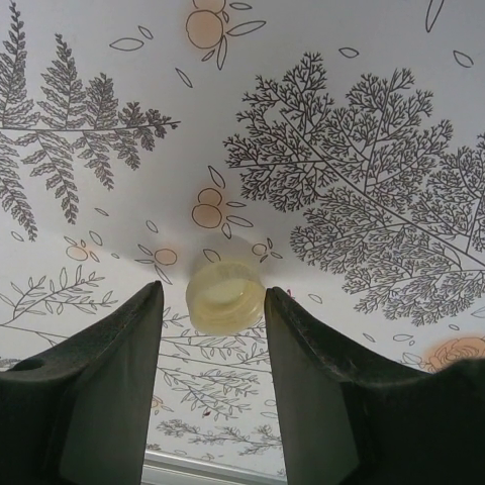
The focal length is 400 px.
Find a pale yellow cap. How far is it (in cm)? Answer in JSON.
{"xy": [225, 295], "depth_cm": 15.3}
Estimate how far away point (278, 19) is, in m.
0.11
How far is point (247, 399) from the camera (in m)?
0.20
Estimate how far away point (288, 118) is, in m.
0.12
